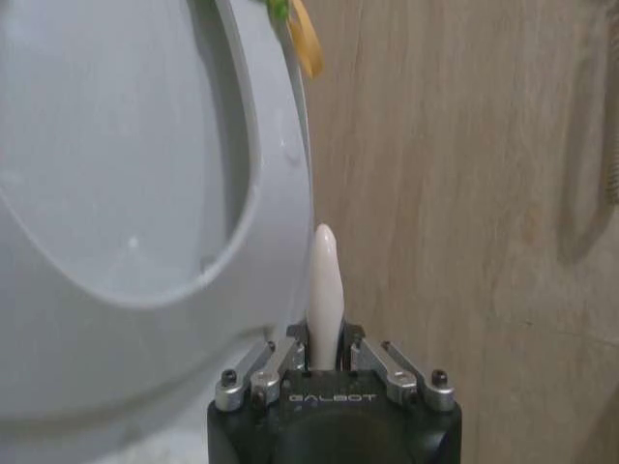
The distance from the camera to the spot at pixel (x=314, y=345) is 18.4 cm.
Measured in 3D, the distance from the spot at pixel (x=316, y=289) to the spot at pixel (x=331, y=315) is 1.4 cm.
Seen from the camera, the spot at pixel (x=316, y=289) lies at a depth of 18.3 cm.
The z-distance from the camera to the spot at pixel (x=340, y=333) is 18.6 cm.
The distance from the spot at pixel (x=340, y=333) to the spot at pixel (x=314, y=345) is 1.6 cm.
